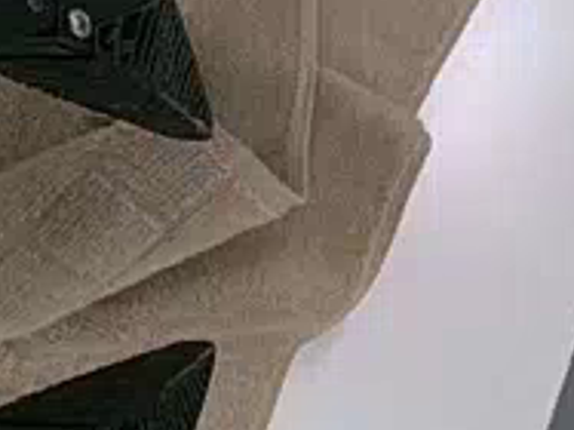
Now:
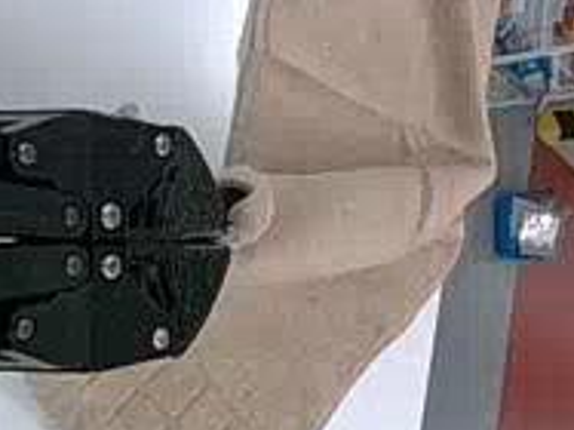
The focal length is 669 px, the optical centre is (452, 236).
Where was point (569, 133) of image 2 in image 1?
out of view
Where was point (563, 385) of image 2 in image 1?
out of view
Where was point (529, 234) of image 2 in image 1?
out of view
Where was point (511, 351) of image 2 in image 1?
out of view
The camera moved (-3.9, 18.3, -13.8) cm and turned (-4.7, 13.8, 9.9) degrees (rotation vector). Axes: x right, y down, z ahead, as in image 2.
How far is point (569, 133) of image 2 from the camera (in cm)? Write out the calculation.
Same point in image 1: out of view, so can't triangulate
Depth by eye ≈ 243.1 cm
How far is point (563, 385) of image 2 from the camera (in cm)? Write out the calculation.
Same point in image 1: out of view, so can't triangulate
Depth by eye ≈ 266.6 cm
